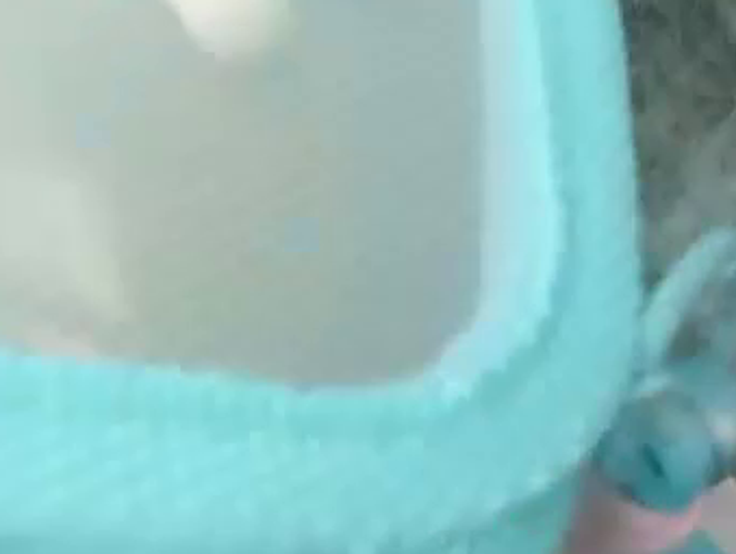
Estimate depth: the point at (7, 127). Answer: I'd estimate 160 millimetres.
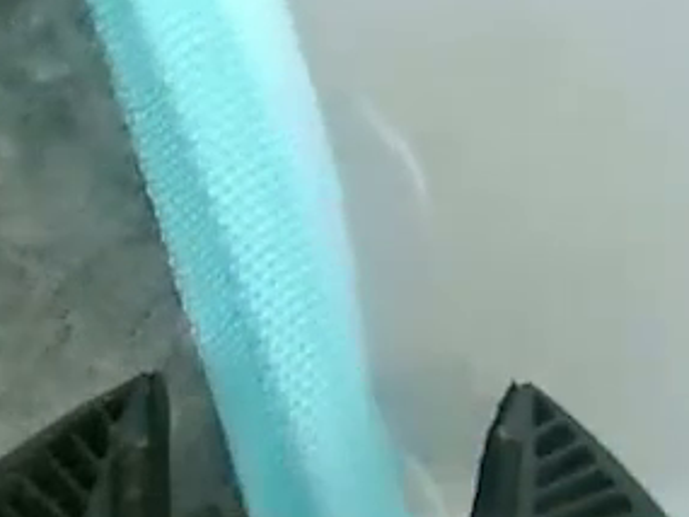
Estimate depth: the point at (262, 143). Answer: I'd estimate 123 millimetres.
